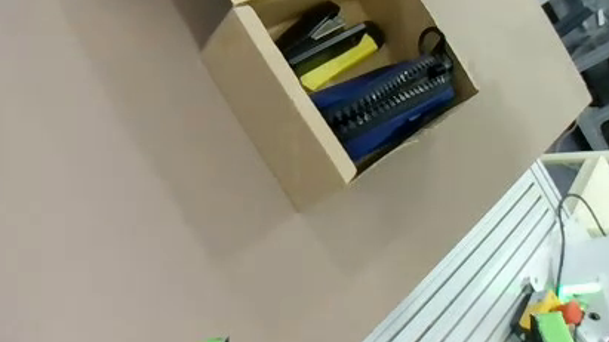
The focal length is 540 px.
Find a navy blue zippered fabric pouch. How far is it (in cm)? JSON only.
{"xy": [396, 101], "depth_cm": 49.6}
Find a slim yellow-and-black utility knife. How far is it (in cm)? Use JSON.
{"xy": [340, 61], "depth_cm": 58.4}
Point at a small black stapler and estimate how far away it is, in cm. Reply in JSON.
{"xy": [305, 25], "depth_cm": 56.1}
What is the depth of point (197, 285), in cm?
42.9
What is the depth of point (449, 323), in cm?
76.7
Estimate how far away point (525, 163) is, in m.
0.768
